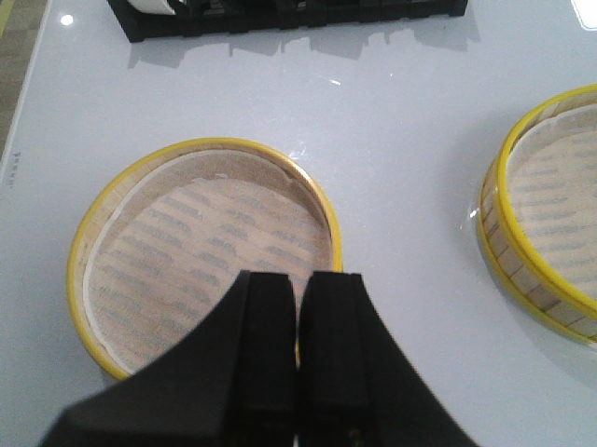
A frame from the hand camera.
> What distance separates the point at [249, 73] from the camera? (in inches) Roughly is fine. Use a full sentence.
The point at [249, 73] is at a depth of 21 in.
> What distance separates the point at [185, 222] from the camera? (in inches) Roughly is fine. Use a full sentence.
The point at [185, 222] is at a depth of 17 in.
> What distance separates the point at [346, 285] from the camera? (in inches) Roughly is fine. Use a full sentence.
The point at [346, 285] is at a depth of 4 in.
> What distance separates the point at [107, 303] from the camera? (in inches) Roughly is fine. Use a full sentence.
The point at [107, 303] is at a depth of 15 in.
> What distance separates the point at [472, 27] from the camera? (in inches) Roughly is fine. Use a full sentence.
The point at [472, 27] is at a depth of 21 in.
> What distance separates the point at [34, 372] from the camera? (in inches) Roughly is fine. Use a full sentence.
The point at [34, 372] is at a depth of 16 in.
